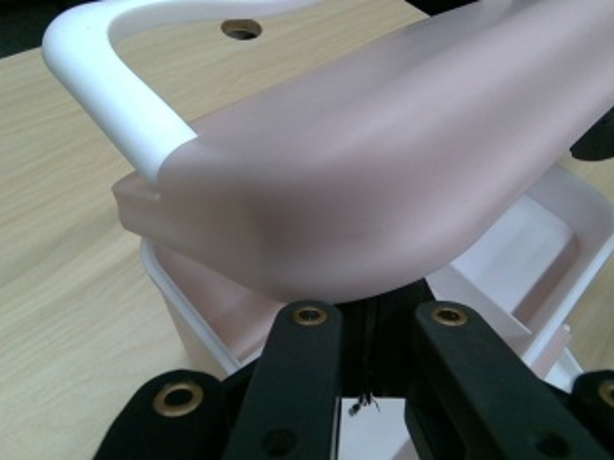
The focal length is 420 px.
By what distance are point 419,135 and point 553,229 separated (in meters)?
0.21

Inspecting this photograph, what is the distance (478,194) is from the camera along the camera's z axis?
0.286ft

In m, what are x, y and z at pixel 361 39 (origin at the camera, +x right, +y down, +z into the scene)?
(0.071, -0.246, 0.532)

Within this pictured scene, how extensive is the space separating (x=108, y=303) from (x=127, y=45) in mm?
315

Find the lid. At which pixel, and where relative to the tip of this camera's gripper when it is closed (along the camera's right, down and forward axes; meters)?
[392, 163], offset (0.003, -0.020, -0.037)

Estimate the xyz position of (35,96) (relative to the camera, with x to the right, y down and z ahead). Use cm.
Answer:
(-26.1, -12.8, 40.5)

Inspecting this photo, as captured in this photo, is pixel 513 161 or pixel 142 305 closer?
pixel 513 161

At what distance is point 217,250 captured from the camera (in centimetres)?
10.0

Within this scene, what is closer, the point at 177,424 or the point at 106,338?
the point at 177,424

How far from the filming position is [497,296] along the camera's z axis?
8.56 inches

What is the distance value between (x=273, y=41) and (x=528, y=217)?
38.1cm

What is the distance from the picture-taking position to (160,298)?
305 mm

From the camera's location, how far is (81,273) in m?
0.31

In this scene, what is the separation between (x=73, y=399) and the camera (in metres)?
0.26

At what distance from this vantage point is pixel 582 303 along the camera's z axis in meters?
0.35

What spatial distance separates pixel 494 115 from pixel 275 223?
5.3 cm

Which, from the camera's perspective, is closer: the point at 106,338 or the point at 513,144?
the point at 513,144

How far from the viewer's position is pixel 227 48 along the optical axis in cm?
48.5
